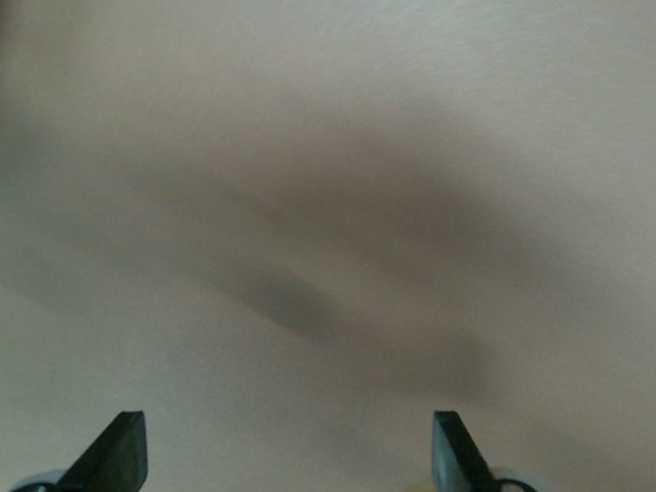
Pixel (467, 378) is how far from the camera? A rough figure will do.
20 cm
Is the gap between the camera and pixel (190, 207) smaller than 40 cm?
Yes
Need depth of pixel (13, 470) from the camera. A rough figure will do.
24 cm
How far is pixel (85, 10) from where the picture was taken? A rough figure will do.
16 cm
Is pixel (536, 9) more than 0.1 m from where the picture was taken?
Yes
